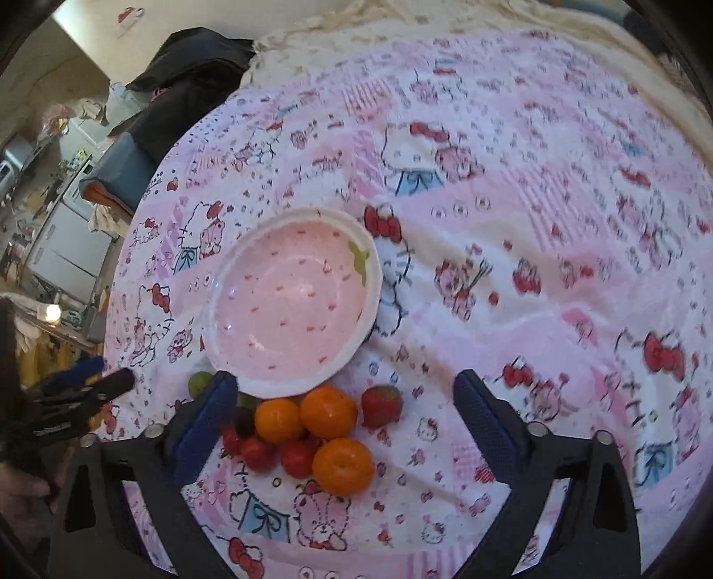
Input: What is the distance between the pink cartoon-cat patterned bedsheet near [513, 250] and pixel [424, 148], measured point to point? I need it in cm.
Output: 16.3 centimetres
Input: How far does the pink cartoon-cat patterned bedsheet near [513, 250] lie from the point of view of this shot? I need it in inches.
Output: 7.8 inches
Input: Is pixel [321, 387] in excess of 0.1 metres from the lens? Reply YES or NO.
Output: YES
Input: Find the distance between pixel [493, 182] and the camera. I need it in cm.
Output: 22.3 centimetres
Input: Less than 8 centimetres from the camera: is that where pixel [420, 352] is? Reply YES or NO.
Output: NO
